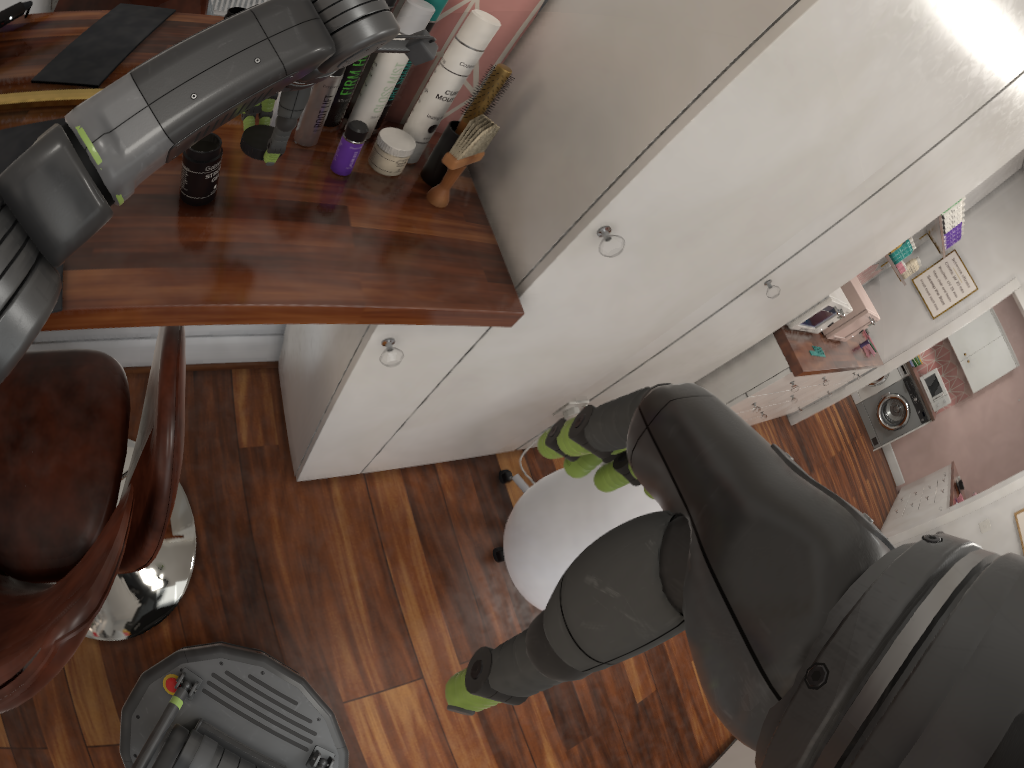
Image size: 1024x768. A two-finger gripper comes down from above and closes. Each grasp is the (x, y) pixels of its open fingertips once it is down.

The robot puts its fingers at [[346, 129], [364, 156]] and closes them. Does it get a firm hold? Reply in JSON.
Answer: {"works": true}

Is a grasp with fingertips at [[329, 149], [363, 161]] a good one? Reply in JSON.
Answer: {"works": false, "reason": "misses"}

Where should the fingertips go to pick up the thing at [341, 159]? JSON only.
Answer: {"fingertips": [[335, 136], [368, 148]]}

